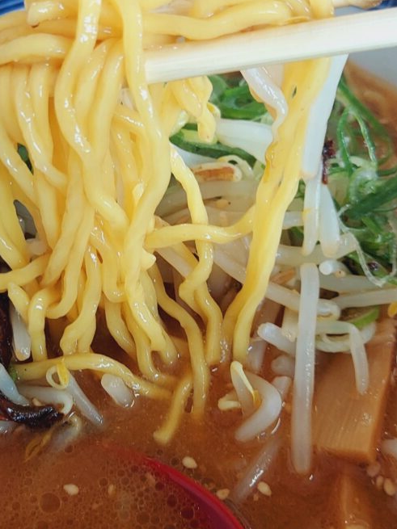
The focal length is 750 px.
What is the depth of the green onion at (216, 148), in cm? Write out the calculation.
Opposite edges: (177, 132), (252, 166)
Physical size ≈ 2.1 cm
Size in the image = √((252 − 177)² + (166 − 132)²) = 82 px
Depth = focal length × physical size / size in the image = 750 × 2.1 / 82 = 19.2 cm
